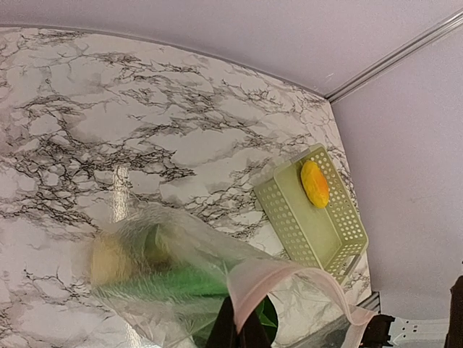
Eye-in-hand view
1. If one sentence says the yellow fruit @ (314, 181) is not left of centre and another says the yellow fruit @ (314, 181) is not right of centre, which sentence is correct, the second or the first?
the first
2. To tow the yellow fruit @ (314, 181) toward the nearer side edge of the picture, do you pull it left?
no
